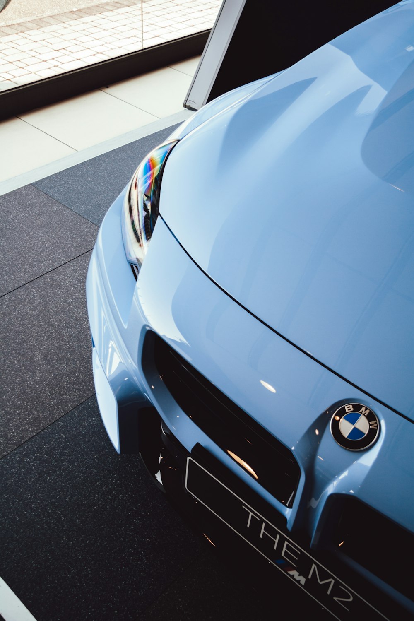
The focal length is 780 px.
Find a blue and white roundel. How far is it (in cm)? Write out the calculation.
Position in the image: (354, 427)
Endpoints: (334, 412), (375, 440)
Span in pixels = √((375 − 334)² + (440 − 412)²) = 50 px
Actual span ≈ 8.4 cm
Depth = focal length × actual span ÷ span in pixels = 780 × 8.4 ÷ 50 = 131.0 cm
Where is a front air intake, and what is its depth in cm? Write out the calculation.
Position in the image: (228, 424)
Endpoints: (154, 350), (295, 490)
Span in pixels = √((295 − 154)² + (490 − 350)²) = 199 px
Actual span ≈ 37.6 cm
Depth = focal length × actual span ÷ span in pixels = 780 × 37.6 ÷ 199 = 147.4 cm
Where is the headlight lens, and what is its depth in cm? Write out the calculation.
Position in the image: (144, 203)
Endpoints: (129, 262), (157, 146)
Span in pixels = √((157 − 129)² + (262 − 146)²) = 119 px
Actual span ≈ 26.6 cm
Depth = focal length × actual span ÷ span in pixels = 780 × 26.6 ÷ 119 = 174.4 cm
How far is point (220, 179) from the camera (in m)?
1.60
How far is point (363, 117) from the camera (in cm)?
166.0
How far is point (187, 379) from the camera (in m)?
1.53
